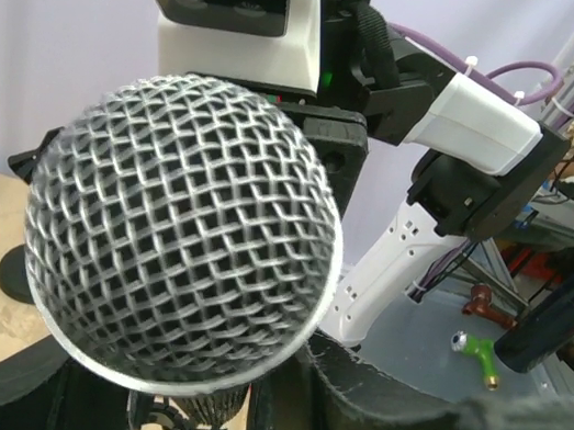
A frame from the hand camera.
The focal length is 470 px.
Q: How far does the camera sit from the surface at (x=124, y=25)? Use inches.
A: 26.4 in
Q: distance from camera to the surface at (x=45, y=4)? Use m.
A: 0.644 m
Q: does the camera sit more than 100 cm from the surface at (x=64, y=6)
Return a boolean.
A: False
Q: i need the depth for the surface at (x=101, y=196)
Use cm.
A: 7.3 cm
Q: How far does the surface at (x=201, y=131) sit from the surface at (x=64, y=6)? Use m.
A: 0.708 m
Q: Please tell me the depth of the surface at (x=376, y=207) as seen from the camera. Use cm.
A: 87.4 cm
